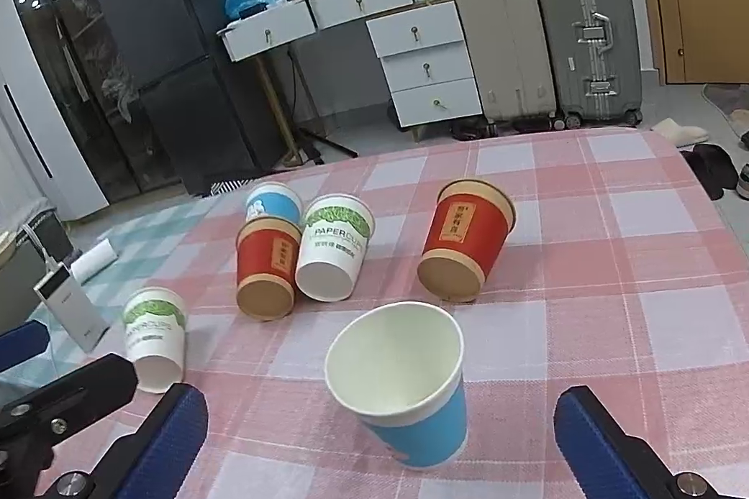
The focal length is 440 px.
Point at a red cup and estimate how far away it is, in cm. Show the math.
Pixel: (474, 217)
Endpoints: (434, 293), (489, 183)
Size in pixels = √((489 − 434)² + (293 − 183)²) = 123 px
True size ≈ 10.3 cm
Depth = focal length × true size / size in pixels = 440 × 10.3 / 123 = 36.8 cm
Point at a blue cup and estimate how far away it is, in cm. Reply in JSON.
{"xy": [394, 366], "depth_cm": 24.1}
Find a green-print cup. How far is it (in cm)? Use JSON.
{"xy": [154, 311], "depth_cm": 37.7}
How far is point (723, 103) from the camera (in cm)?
144.9
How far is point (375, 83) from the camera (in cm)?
213.9
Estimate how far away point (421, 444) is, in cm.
22.0
